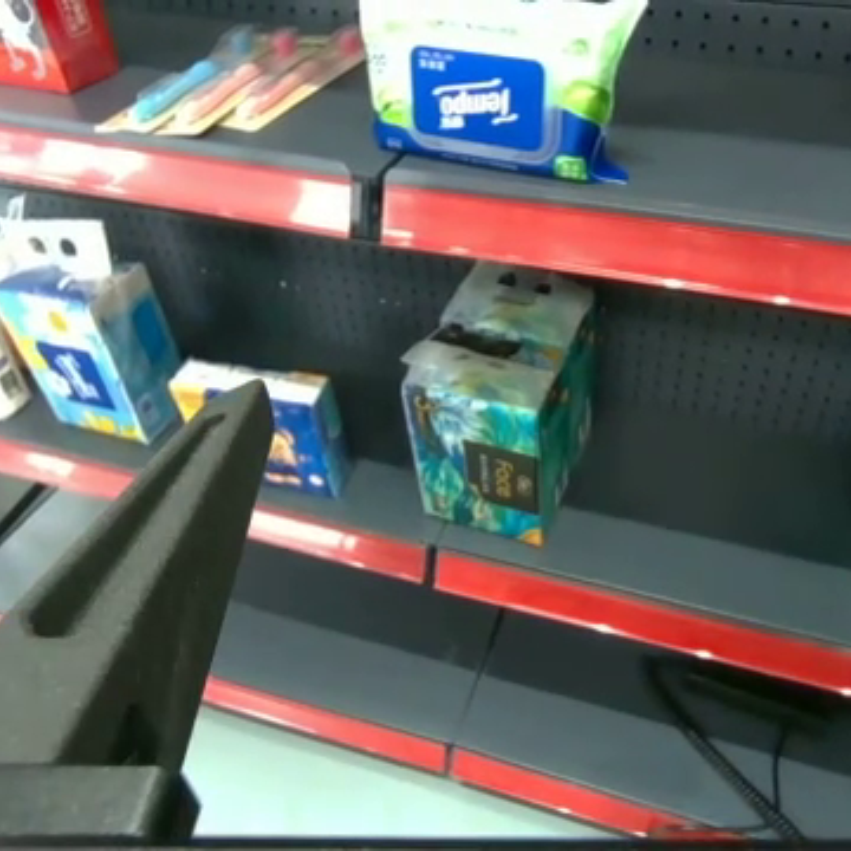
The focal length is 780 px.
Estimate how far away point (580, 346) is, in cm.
73.7
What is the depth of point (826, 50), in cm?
65.3
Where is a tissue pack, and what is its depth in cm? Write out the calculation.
Position in the image: (86, 327)
Edge pixels: (61, 269), (146, 441)
Apparent span = √((146 − 61)² + (441 − 269)²) = 192 px
Actual span ≈ 18.8 cm
Distance = focal length × actual span ÷ apparent span = 780 × 18.8 ÷ 192 = 76.4 cm
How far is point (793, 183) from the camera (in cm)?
50.0
